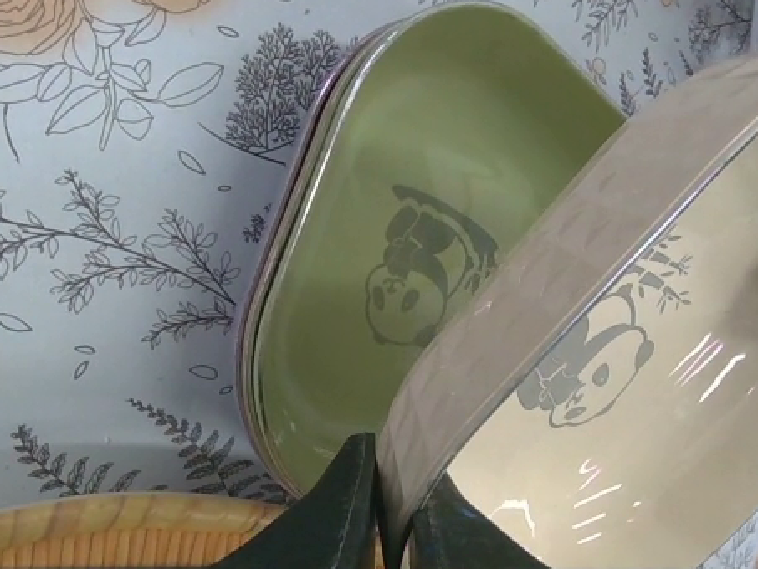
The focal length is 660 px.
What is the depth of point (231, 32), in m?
0.180
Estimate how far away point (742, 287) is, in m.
0.180
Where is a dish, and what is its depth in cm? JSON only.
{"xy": [462, 119], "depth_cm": 20.6}
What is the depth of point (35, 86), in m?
0.155
